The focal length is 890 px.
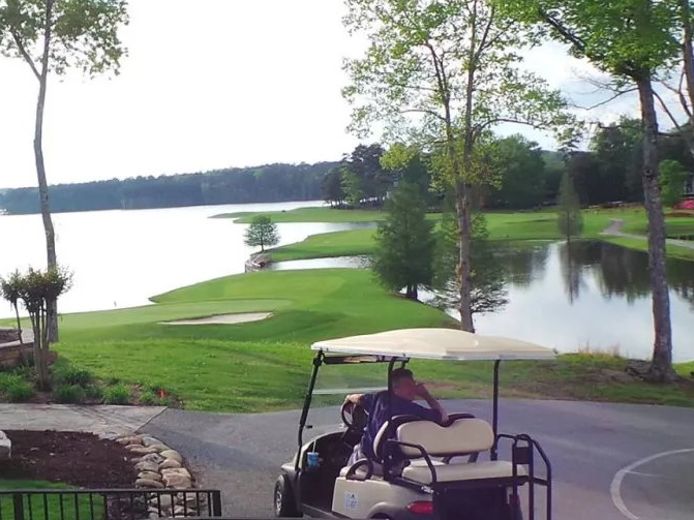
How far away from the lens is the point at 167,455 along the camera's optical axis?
34.9 ft

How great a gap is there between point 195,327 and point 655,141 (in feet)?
61.1

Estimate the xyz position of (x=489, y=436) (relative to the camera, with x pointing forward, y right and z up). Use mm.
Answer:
(7326, 1089, -1393)

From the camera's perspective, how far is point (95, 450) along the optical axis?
1050 cm

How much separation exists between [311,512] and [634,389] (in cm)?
1109

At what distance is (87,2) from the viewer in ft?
71.2

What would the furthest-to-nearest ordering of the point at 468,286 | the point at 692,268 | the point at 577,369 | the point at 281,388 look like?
1. the point at 692,268
2. the point at 468,286
3. the point at 577,369
4. the point at 281,388

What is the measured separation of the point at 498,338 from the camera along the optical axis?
754 cm

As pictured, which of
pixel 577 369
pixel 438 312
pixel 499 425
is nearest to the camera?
pixel 499 425

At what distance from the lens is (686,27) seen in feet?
56.4

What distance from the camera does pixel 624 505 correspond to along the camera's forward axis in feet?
31.8

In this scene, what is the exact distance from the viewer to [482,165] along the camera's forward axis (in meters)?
26.9

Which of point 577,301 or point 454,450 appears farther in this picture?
point 577,301

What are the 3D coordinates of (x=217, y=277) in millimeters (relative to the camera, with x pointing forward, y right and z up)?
(62284, -9219, -1252)

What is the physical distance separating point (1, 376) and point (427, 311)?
27562mm

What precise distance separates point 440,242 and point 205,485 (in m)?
45.9

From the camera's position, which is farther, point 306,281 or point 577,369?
point 306,281

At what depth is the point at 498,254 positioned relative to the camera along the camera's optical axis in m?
71.4

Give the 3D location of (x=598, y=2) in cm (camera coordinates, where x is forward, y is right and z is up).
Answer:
(1560, 410, 431)

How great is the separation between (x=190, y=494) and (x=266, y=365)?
9.22 metres

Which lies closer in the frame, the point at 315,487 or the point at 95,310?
the point at 315,487

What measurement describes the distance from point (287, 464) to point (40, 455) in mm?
3275

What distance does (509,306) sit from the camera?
4778 cm
